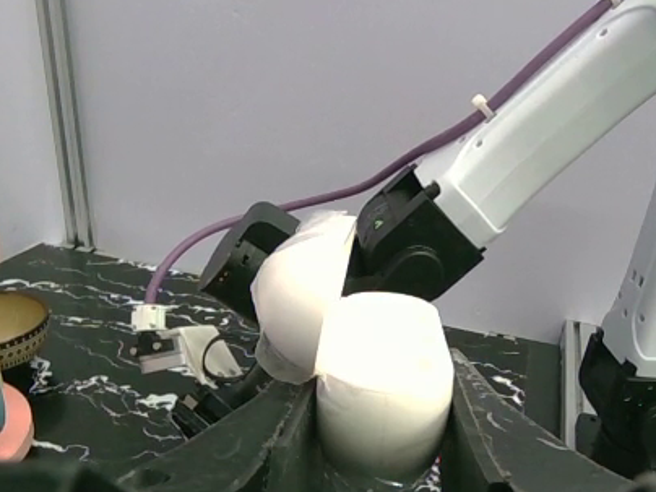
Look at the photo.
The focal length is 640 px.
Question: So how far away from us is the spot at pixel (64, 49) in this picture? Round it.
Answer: 0.90 metres

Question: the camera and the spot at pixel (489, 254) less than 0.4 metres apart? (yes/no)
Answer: no

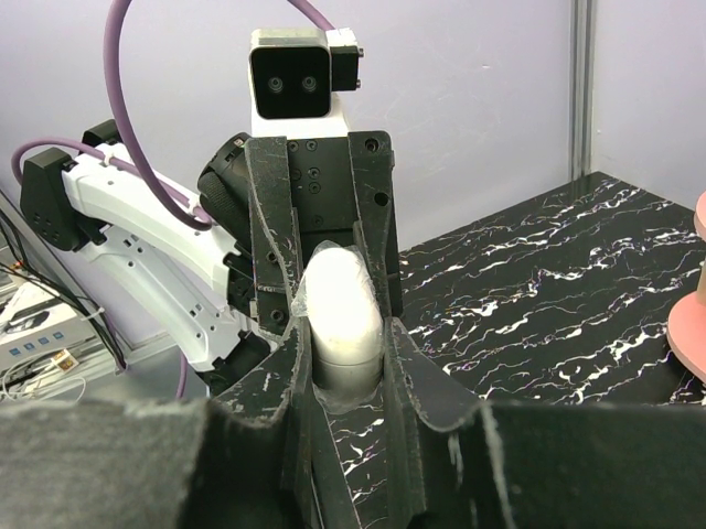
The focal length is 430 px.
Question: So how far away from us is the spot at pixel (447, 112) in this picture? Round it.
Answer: 0.80 metres

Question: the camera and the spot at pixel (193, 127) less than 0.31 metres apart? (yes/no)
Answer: no

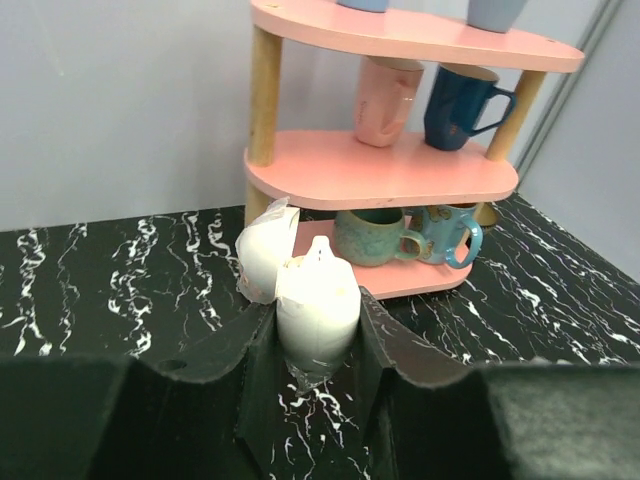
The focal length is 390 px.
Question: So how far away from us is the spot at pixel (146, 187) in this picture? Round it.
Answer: 0.63 metres

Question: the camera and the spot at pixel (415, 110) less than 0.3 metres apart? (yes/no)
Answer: no

